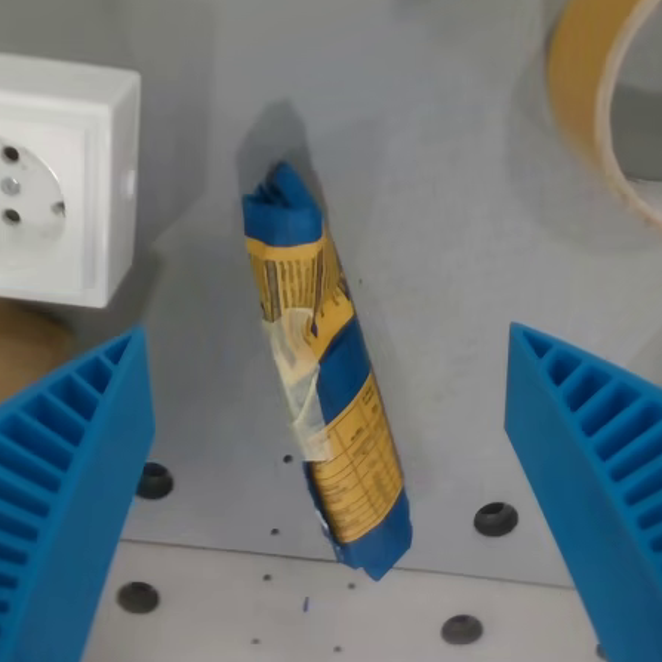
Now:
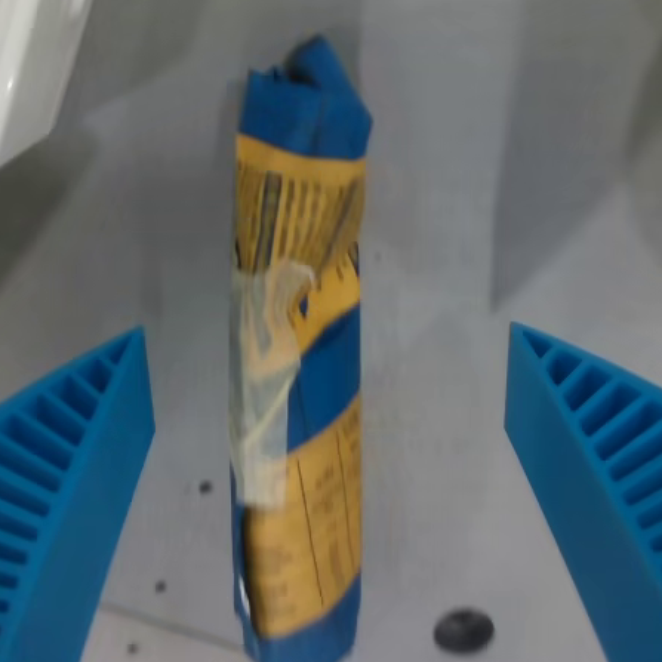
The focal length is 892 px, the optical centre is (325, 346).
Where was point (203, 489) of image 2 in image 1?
[286, 460]
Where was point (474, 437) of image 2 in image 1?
[460, 383]
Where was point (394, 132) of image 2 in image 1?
[346, 201]
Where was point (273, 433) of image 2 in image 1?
[312, 413]
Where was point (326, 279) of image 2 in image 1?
[326, 308]
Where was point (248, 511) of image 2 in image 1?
[309, 465]
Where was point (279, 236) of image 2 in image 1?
[282, 296]
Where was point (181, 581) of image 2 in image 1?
[288, 526]
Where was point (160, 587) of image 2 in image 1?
[274, 532]
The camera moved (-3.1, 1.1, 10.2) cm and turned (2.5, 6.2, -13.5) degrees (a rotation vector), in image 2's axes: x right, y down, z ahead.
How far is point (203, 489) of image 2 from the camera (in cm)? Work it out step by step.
Match in image 1: (286, 460)
Lens distortion: small
Corrected for the turn = (286, 460) rotated by (-2.5, -6.2, 13.5) degrees = (158, 477)
Parallax in x = 158 - 203 = -45 px
Pixels from centre = 158 - 325 = -167 px
Depth = (focal length * move right - pixels from centre * move ahead) / parallax = (892 * (-3.1) - (-167) * 10.2) / (-45) = (-2765.2 - (-1703.4)) / (-45) = -1061.8 / (-45) = 23.6 cm
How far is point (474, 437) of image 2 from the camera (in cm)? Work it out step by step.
Match in image 1: (460, 383)
Lens distortion: small
Corrected for the turn = (460, 383) rotated by (-2.5, -6.2, 13.5) degrees = (347, 440)
Parallax in x = 347 - 474 = -127 px
Pixels from centre = 347 - 325 = 22 px
Depth = (focal length * move right - pixels from centre * move ahead) / parallax = (892 * (-3.1) - 22 * 10.2) / (-127) = (-2765.2 - 224.4) / (-127) = -2989.6 / (-127) = 23.5 cm
